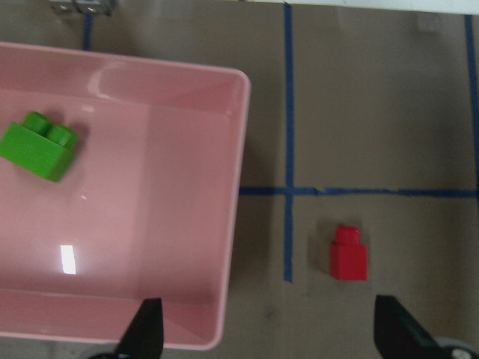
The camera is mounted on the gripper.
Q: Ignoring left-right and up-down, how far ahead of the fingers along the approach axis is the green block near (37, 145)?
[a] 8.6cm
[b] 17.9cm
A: [b]
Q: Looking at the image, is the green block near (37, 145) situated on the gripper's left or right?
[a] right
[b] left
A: [b]
